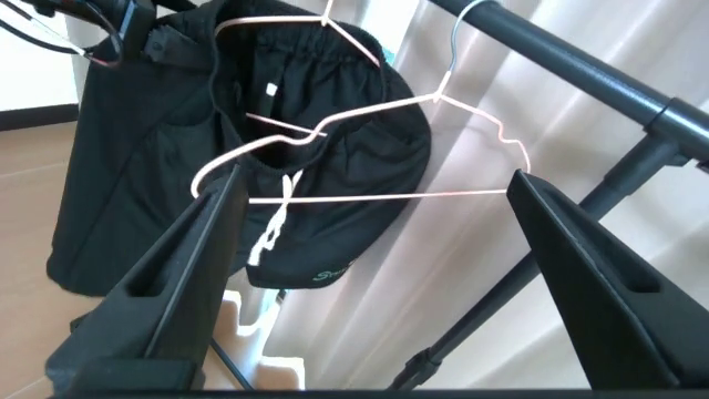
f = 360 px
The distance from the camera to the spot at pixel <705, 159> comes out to 25.3 centimeters.
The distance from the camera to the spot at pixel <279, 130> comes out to 48.1 centimeters.
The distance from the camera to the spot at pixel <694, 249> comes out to 44.1 centimeters.
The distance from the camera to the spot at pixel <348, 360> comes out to 101.0 centimeters.
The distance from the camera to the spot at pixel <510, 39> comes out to 30.4 centimeters.
